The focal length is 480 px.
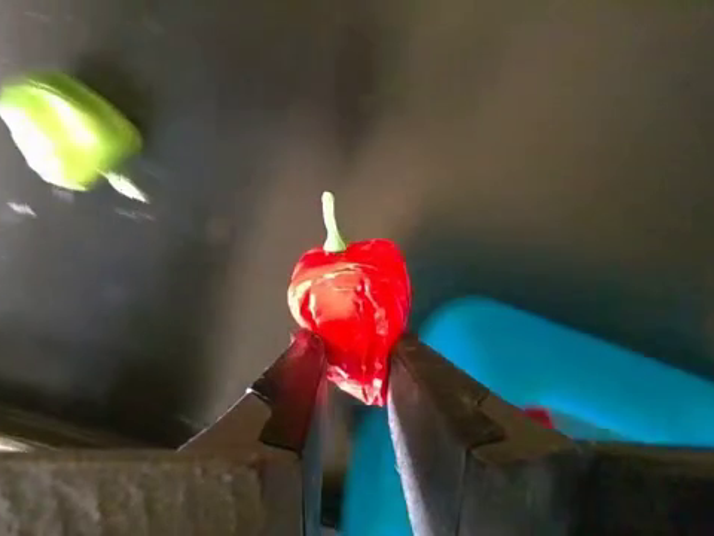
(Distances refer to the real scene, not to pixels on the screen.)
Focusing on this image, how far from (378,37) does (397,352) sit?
106 millimetres

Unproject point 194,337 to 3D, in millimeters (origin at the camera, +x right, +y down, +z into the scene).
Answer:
(-73, 31, 211)

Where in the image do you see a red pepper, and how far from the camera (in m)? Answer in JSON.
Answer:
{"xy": [350, 298], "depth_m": 0.101}

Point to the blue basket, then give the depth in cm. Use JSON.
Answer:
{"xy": [580, 389], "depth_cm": 15.7}

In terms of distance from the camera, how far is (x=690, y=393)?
0.655ft

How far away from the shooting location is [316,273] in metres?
0.102

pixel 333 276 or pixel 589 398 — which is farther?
pixel 589 398

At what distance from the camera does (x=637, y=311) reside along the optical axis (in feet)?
0.693

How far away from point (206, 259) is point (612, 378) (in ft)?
0.515

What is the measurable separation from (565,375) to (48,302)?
0.207 m

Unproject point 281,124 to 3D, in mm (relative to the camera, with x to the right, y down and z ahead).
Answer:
(-26, -49, 165)

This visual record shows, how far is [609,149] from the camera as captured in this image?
6.87 inches

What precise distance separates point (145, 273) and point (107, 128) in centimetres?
6.8

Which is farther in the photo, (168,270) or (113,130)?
(168,270)

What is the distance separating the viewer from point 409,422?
0.081 metres

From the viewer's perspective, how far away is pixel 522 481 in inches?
1.92

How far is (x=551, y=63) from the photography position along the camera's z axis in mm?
159

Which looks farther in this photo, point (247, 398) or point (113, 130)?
point (113, 130)

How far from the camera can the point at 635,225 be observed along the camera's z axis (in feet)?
0.624
